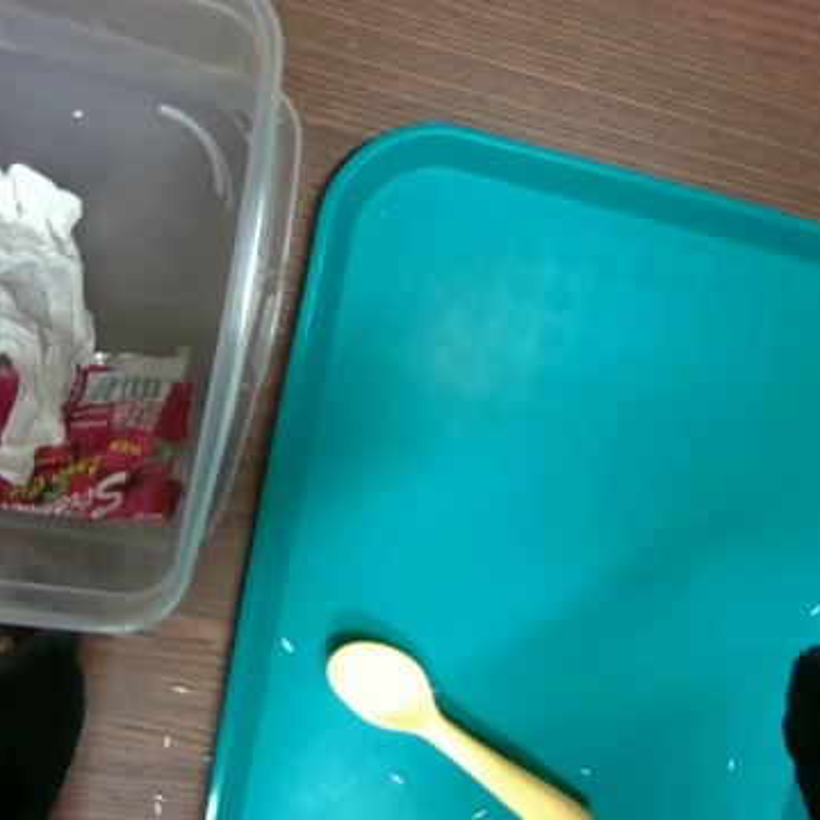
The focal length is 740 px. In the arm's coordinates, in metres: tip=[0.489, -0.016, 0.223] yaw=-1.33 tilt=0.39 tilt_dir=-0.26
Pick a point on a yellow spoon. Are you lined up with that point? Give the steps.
Yellow spoon: pixel (376, 675)
Where the gripper would land: (333, 428)
Gap right in the picture ≈ 0.018 m
Gap up in the picture ≈ -0.107 m
Picture right, in the arm's axes = (cos(yaw), sin(yaw)) = (cos(-1.33), sin(-1.33)) = (0.238, -0.971)
Picture up, in the arm's axes = (-sin(yaw), cos(yaw)) = (0.971, 0.238)
Move = gap right * picture right + gap up * picture up = 0.018 * (0.238, -0.971) + (-0.107) * (0.971, 0.238) = (-0.100, -0.043) m
Goal = tip + move = (0.489, -0.016) + (-0.100, -0.043) = (0.389, -0.059) m
Length of the move = sqrt((-0.100)^2 + (-0.043)^2) = 0.109 m
Lined up (within 0.02 m)? 0.109 >= 0.02, so no
